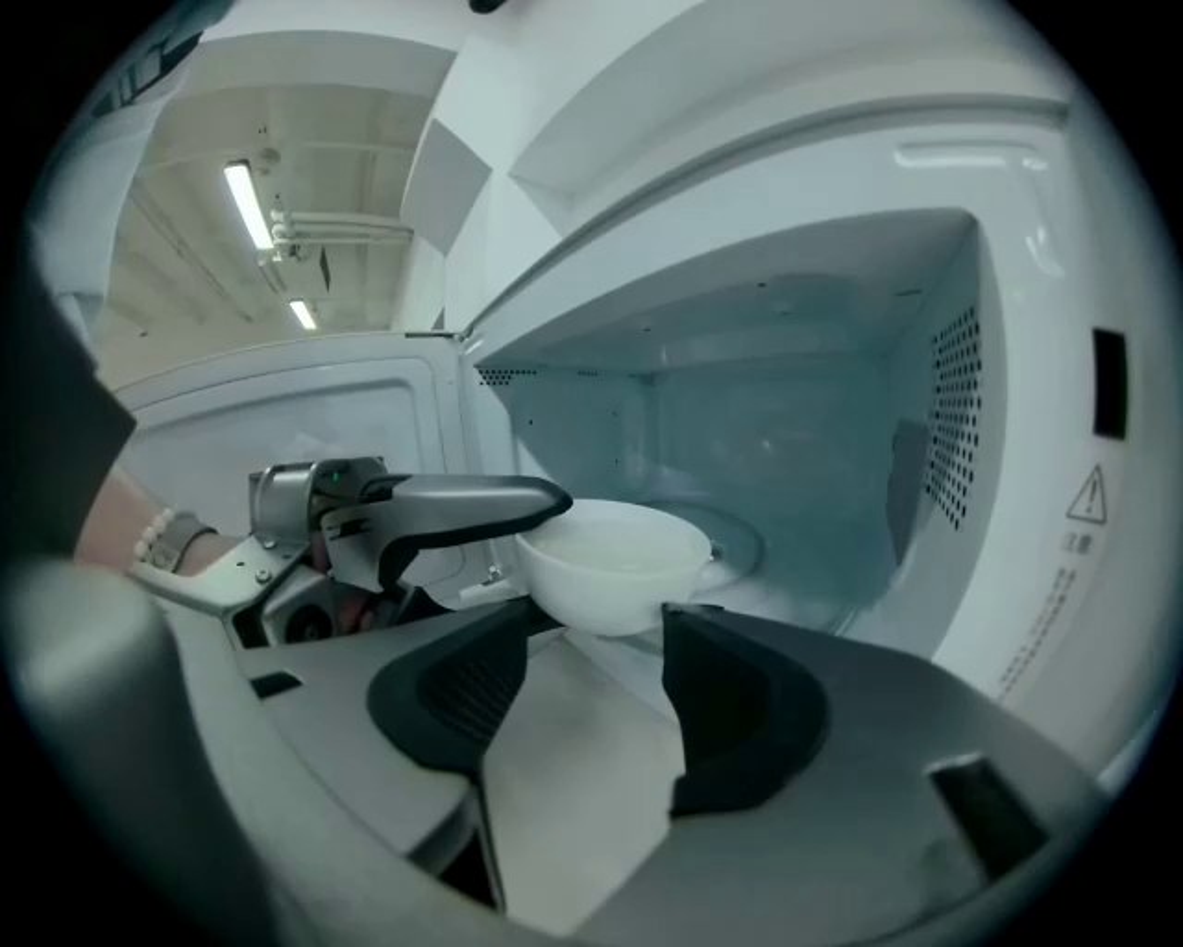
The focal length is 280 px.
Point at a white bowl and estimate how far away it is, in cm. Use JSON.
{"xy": [581, 578], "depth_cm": 9.9}
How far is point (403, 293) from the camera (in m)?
1.919
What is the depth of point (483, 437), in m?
0.233
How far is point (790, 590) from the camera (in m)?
0.170
